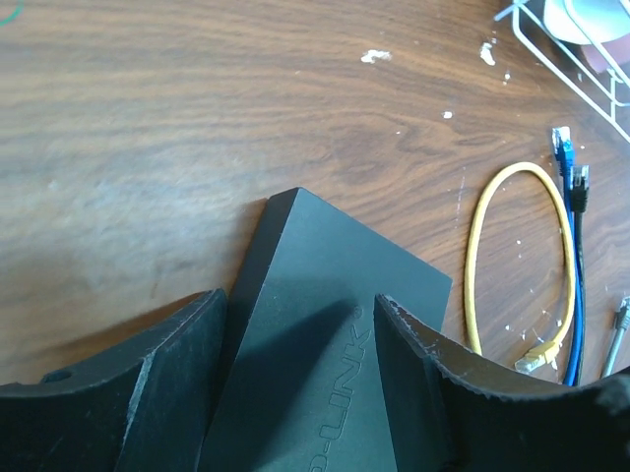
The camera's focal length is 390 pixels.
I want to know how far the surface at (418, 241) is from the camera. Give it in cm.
22.7 centimetres
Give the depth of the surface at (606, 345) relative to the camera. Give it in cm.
40.2 centimetres
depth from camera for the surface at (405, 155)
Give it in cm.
22.5 centimetres
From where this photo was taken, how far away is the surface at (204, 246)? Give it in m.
0.150 metres
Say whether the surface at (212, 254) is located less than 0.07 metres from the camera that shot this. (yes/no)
No
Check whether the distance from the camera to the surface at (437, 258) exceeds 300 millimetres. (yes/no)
No
